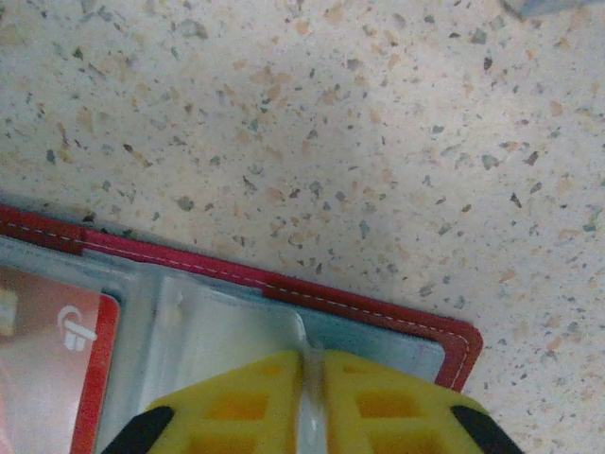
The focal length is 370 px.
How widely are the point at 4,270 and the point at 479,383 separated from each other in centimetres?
12.1

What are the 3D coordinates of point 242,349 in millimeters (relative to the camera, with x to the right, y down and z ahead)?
(-15, 29, 89)

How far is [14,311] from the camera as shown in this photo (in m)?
0.08

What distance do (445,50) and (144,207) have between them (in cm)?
7.5

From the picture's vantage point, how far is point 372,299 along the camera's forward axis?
0.09m

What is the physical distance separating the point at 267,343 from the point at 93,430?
1.86 inches

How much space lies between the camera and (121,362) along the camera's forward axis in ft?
0.28

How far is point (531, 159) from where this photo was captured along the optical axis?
0.09 m

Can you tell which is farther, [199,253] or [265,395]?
[199,253]

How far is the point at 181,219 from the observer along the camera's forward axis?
8.7 cm

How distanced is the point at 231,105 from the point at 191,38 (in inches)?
0.60

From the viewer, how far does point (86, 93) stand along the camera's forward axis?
7.8 centimetres

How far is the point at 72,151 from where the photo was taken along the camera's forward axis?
0.08 metres

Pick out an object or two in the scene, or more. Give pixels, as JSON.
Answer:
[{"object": "clear sleeve", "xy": [217, 330]}]

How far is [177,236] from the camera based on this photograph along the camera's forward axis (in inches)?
3.46

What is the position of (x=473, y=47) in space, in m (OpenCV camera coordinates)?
(0.036, -0.039, 0.078)
